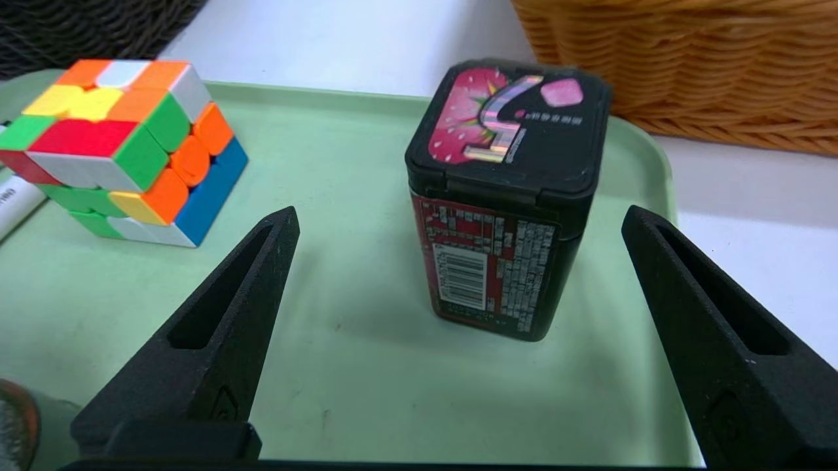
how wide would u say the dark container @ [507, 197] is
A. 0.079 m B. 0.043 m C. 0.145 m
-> B. 0.043 m
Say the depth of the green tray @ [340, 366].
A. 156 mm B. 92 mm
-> A. 156 mm
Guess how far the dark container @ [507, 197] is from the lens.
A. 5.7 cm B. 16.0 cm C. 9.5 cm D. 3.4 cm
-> C. 9.5 cm
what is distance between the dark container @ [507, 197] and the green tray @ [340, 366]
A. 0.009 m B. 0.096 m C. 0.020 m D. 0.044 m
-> B. 0.096 m
